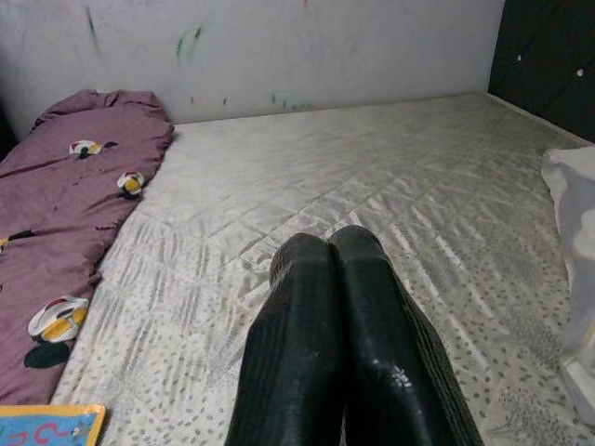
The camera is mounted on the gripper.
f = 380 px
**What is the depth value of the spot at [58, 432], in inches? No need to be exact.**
18 inches

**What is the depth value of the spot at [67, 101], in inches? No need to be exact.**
50 inches

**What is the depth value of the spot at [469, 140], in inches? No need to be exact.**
43 inches

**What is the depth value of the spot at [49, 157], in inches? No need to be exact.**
43 inches

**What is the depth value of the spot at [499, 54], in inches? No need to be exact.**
53 inches

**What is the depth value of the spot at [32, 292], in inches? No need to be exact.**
26 inches

